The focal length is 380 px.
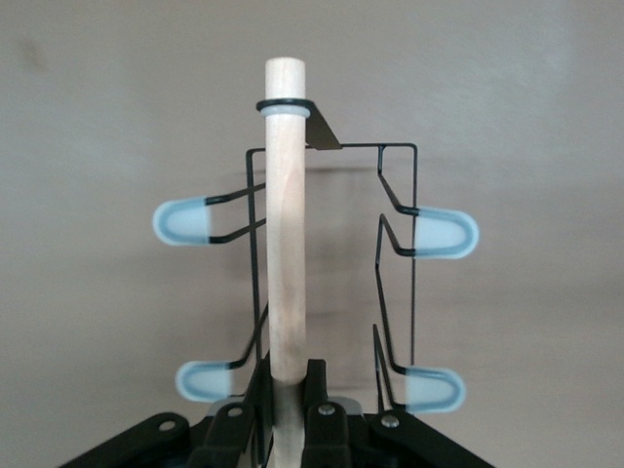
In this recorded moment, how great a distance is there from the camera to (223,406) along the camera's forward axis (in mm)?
133

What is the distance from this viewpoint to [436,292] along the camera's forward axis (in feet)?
1.307

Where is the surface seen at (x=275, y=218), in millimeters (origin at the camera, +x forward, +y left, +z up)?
(130, 14, 7)

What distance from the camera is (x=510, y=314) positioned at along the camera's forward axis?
15.62 inches

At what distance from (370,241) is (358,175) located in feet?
0.228

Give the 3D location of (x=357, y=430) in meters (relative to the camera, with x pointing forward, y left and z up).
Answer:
(0.115, -0.013, -0.059)

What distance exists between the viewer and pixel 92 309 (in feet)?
1.400

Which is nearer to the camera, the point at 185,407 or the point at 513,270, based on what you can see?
the point at 513,270

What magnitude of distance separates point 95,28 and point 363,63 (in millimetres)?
271

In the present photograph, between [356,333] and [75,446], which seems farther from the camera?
[75,446]

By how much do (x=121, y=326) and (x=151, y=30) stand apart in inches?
12.49

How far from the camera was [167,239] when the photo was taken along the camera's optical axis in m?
0.154

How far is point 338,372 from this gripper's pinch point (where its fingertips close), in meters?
0.274

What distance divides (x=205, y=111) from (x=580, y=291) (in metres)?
0.428

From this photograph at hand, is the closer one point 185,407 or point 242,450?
point 242,450

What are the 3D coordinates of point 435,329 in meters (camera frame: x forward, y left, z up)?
(0.405, -0.129, -0.098)

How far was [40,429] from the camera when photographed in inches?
18.00

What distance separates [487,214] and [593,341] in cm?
17.9

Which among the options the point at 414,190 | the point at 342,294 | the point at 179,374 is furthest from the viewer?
the point at 342,294

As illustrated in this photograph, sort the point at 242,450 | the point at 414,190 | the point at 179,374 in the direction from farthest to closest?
the point at 414,190 > the point at 179,374 > the point at 242,450

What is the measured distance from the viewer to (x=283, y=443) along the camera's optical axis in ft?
0.454

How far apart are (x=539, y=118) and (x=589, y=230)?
0.407 ft

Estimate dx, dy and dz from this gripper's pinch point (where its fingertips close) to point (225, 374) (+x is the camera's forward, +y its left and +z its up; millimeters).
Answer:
(1, 29, 2)

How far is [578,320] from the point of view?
1.289 feet

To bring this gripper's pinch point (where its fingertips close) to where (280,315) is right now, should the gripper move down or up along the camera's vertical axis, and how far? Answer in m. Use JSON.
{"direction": "up", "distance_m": 0.035}

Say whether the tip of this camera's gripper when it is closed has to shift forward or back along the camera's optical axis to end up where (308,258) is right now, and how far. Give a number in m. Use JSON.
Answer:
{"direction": "forward", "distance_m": 0.237}

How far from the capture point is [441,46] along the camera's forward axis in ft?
1.178
